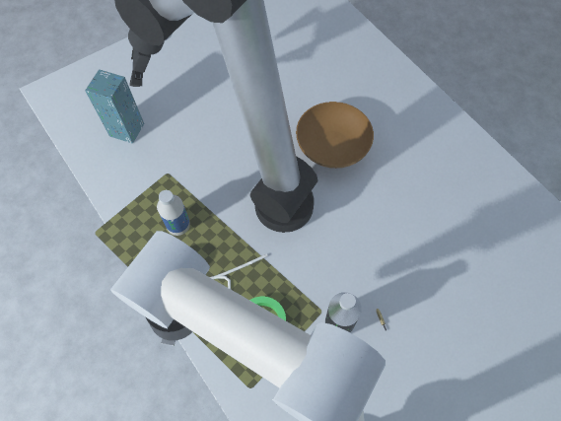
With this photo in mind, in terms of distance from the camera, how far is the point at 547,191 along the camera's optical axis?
4.189 feet

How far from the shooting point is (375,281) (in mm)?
1177

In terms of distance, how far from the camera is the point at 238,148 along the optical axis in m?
1.342

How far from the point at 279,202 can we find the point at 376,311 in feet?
1.070

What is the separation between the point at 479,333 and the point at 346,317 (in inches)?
13.33

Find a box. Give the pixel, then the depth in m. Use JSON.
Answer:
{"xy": [115, 105], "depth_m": 1.214}

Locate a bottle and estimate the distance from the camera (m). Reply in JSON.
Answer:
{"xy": [173, 213], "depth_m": 1.140}

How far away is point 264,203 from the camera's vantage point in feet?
3.806

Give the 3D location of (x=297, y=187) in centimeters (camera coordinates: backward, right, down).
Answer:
(-113.6, 3.8, -5.0)

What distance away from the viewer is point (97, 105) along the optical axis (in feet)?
4.055

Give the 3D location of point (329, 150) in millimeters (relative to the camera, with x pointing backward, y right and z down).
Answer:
(-1332, 129, -156)

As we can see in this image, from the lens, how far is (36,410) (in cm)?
175.0

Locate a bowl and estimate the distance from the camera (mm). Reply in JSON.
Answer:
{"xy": [334, 134], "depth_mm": 1354}

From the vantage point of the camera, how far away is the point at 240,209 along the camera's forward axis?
126.3cm

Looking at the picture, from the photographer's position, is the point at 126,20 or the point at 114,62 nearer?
the point at 126,20

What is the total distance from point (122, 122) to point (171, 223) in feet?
0.963

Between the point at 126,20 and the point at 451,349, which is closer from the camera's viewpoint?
the point at 126,20

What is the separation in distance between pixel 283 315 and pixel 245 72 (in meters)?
0.538

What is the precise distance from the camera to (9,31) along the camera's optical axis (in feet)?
8.228

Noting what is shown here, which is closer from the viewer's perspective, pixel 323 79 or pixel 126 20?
pixel 126 20
